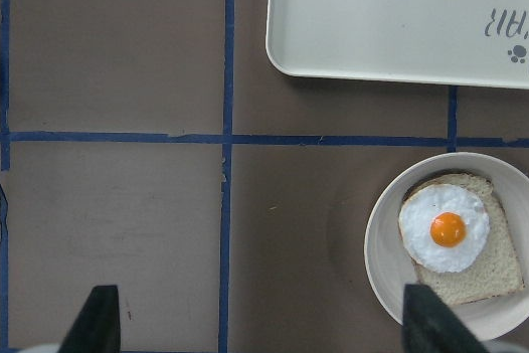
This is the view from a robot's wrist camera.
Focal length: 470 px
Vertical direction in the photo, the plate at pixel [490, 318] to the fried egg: up.
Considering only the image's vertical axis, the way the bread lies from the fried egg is down.
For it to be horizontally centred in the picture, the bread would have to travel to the left.
